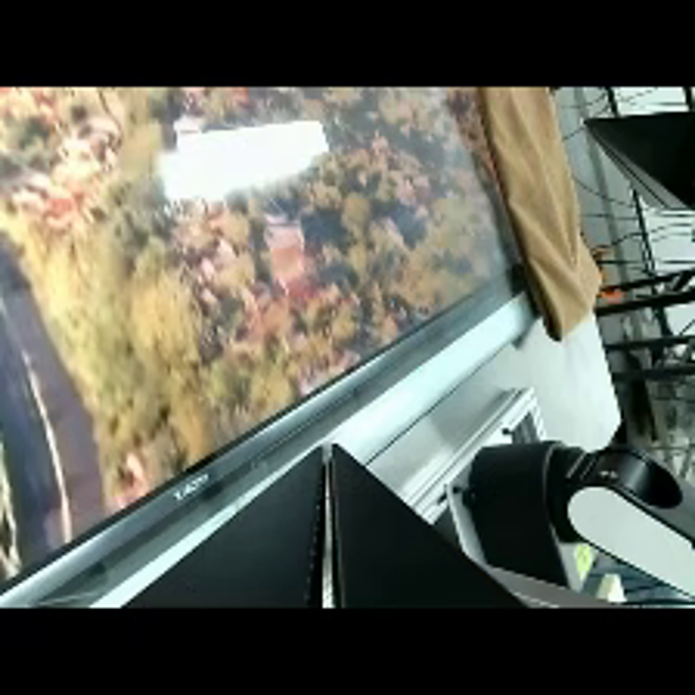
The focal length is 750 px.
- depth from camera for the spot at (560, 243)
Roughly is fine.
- about 36 inches
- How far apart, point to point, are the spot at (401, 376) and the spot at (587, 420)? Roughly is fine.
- about 19 inches
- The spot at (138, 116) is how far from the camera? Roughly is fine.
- about 17 inches
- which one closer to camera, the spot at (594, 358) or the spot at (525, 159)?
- the spot at (525, 159)
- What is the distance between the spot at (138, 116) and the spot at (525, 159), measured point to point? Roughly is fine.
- about 22 inches
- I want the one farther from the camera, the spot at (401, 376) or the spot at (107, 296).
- the spot at (401, 376)
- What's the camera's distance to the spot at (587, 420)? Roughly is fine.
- about 40 inches
